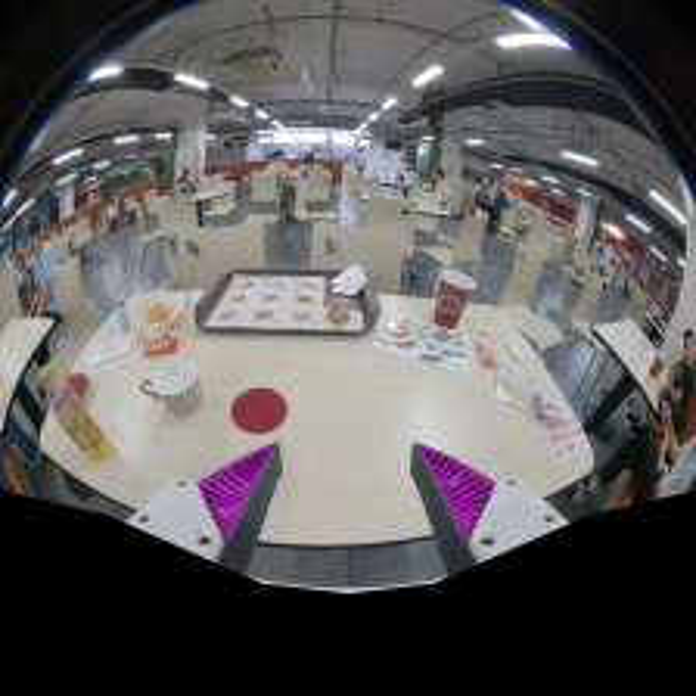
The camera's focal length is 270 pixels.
Determine whether the pale table at pixel (343,421) or the upright red cup at pixel (455,299) is closer to the camera.
the pale table
Determine whether the round red coaster at pixel (259,408) or the dark tray at pixel (281,302) is closer to the camera.
the round red coaster
Determine whether the spot at (504,197) or the spot at (306,302) is closer to the camera.
the spot at (306,302)
